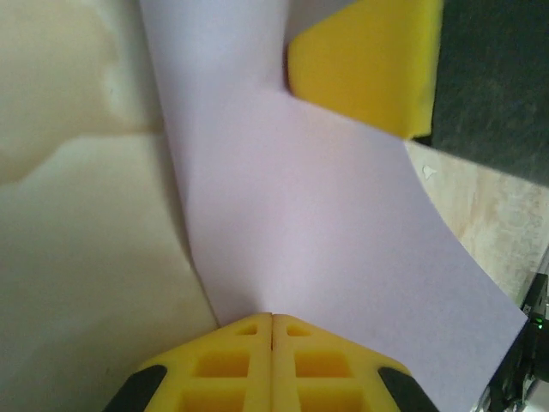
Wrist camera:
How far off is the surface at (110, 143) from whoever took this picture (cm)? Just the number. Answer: 6.4
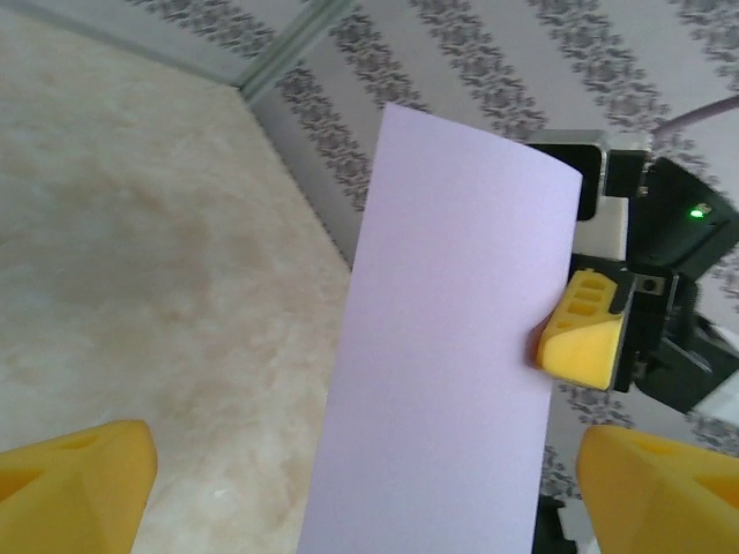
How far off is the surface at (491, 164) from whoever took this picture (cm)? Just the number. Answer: 15.7
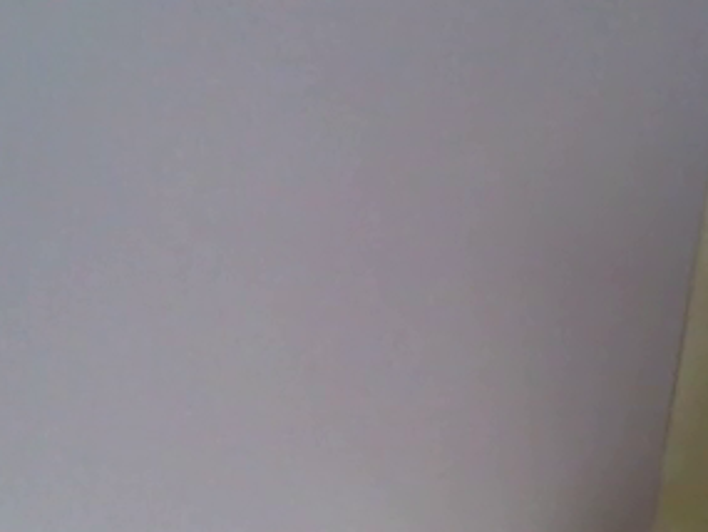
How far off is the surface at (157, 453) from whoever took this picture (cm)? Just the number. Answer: 14.0
